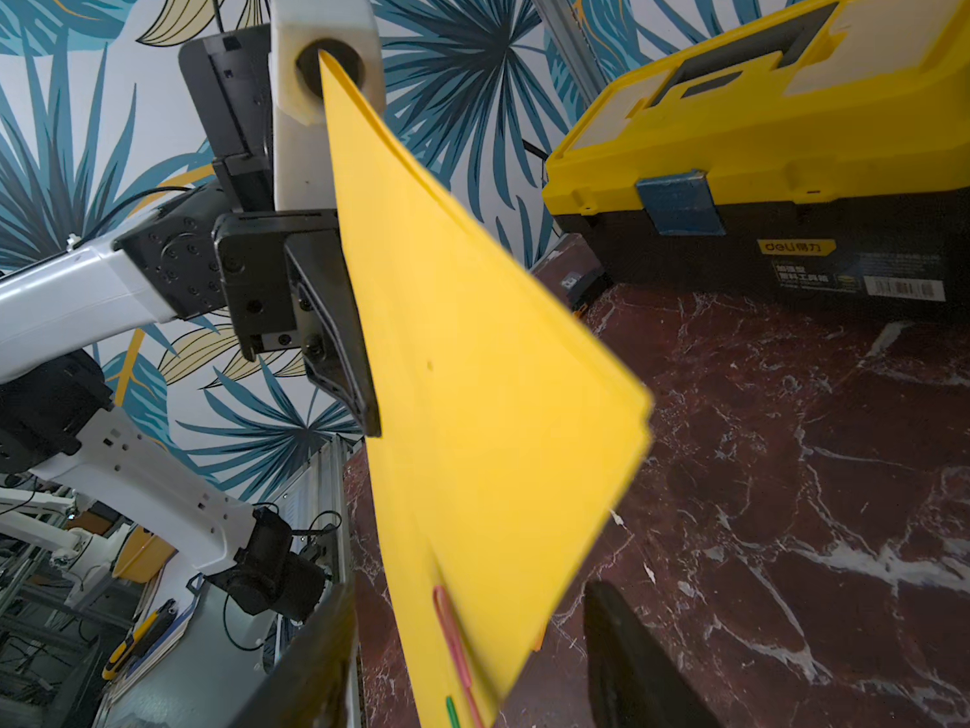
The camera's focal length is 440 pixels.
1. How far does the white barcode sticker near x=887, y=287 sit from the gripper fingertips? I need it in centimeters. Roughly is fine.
Approximately 39 centimeters
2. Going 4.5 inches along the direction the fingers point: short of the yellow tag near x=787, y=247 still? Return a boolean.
True
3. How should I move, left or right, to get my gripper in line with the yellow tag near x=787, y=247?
Right
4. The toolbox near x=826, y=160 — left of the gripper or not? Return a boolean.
False
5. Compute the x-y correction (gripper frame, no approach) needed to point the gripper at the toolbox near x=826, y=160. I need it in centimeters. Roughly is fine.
22 centimeters to the right and 7 centimeters up
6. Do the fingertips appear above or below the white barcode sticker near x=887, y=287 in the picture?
Below
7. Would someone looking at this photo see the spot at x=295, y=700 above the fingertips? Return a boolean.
False
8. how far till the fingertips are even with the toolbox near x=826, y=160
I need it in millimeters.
Approximately 228 millimeters
